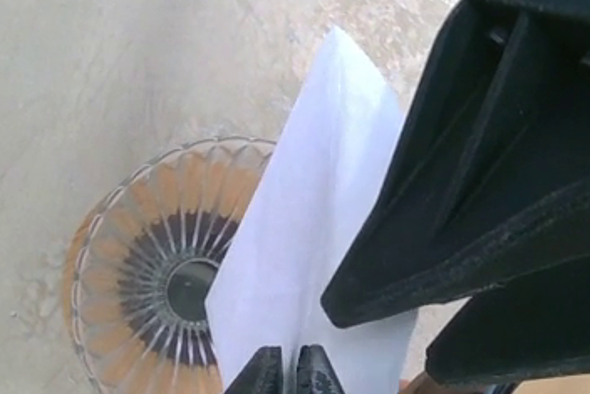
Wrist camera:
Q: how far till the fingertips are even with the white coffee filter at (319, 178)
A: Around 4 centimetres forward.
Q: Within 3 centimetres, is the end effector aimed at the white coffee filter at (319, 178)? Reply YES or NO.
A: YES
